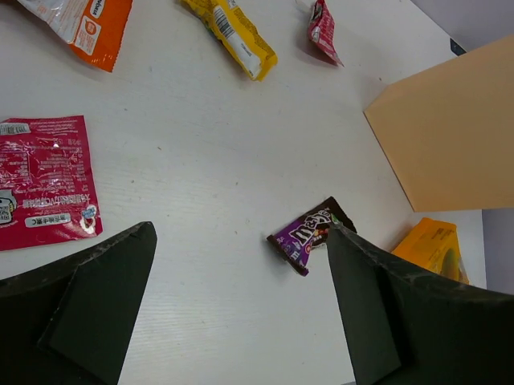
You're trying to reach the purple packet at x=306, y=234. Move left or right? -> right
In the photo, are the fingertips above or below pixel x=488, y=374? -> above
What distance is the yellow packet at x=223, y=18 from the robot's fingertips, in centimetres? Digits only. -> 28.7
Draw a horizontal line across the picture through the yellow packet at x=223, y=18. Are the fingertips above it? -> no
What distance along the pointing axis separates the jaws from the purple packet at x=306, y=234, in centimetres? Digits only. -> 12.1
